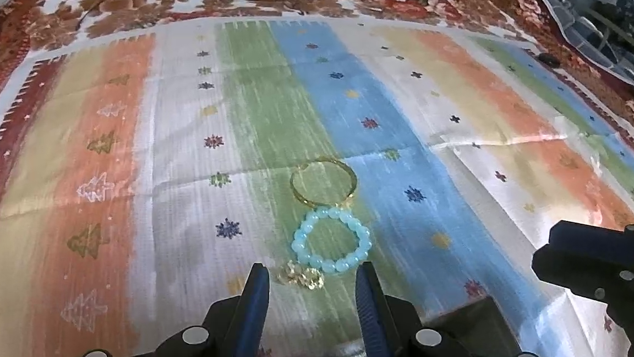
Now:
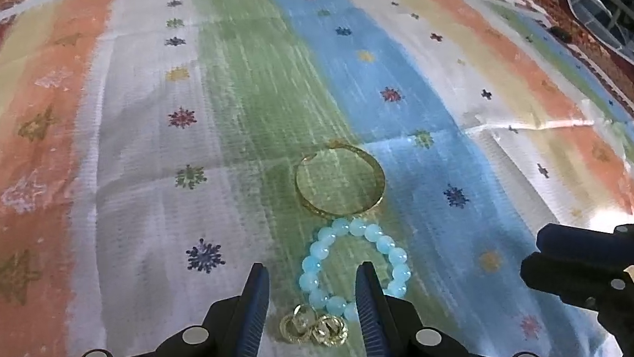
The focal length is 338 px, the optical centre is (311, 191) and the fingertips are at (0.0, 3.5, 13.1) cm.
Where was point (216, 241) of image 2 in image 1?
[236, 219]
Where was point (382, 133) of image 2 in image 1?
[359, 150]
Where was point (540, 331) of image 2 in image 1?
[482, 292]
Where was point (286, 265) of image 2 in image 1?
[283, 236]
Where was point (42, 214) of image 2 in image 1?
[111, 202]
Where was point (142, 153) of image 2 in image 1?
[185, 164]
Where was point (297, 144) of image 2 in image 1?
[295, 158]
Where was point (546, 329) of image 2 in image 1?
[488, 291]
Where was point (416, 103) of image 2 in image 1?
[389, 128]
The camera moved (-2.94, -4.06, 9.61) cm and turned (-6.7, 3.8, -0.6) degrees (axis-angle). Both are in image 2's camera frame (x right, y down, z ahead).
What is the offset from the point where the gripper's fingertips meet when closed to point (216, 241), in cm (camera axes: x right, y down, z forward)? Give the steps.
In image 1: (236, 219)
Lens distortion: small
Without the rotation = (236, 219) rotated by (6.7, -3.8, 0.6) degrees = (212, 179)
Parallax in y = 179 - 241 = -62 px
Pixels from centre = 179 - 191 = -12 px
Depth = (focal length * move down - pixels from centre * move ahead) / parallax = (338 * (-4.06) - (-12) * 9.61) / (-62) = (-1372.28 - (-115.32)) / (-62) = -1256.96 / (-62) = 20.3 cm
Right of the camera: about -6.0 cm
Down from the camera: about 3.1 cm
From the fingertips = (right, down, depth) - fingertips = (-6.0, 3.1, 20.3) - (0.0, 3.5, 13.1) = (-6.0, -0.4, 7.2) cm
Between the fingers? no
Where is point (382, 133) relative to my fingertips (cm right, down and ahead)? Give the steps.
In image 1: (359, 150)
Lens distortion: small
Without the rotation = (359, 150) rotated by (6.7, -3.8, 0.6) degrees = (338, 110)
Parallax in x = 338 - 382 = -44 px
Pixels from centre = 338 - 311 = 27 px
Depth = (focal length * move right - pixels from centre * move ahead) / parallax = (338 * (-2.94) - 27 * 9.61) / (-44) = (-993.72 - 259.47) / (-44) = -1253.19 / (-44) = 28.5 cm
Right of the camera: about 6.1 cm
Down from the camera: about -5.0 cm
From the fingertips = (right, down, depth) - fingertips = (6.1, -5.0, 28.5) - (0.0, 3.5, 13.1) = (6.1, -8.5, 15.4) cm
Between the fingers? no
